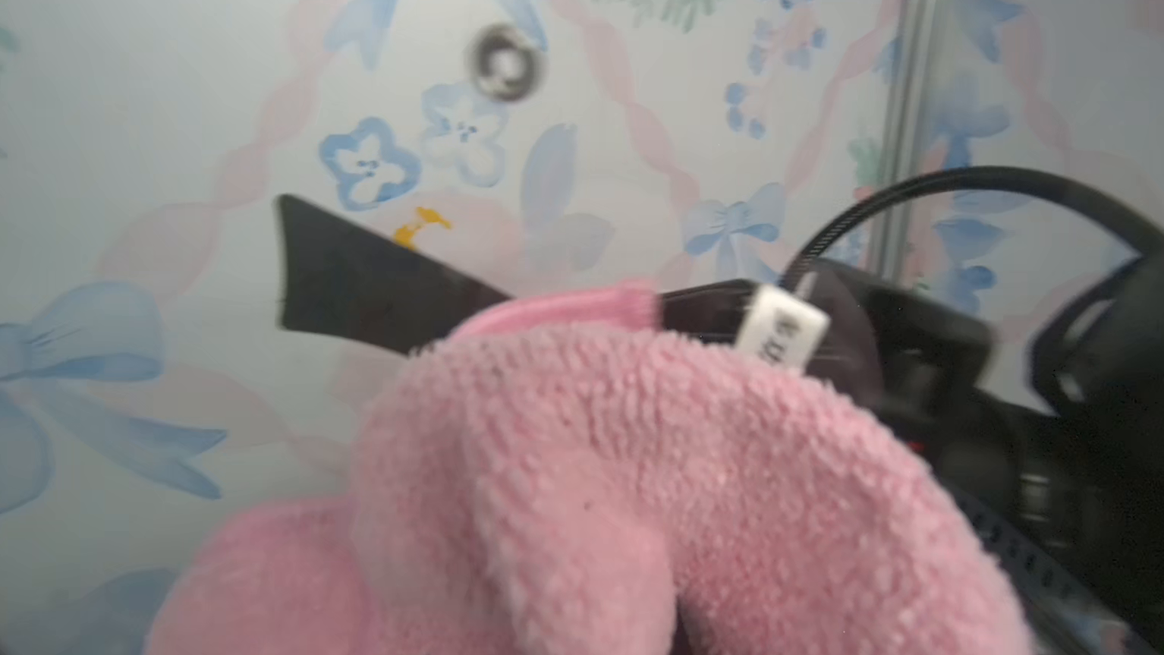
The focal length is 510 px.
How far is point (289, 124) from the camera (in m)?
0.340
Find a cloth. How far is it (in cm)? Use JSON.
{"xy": [621, 527], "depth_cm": 6.7}
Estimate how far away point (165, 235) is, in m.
0.321
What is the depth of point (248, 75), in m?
0.324
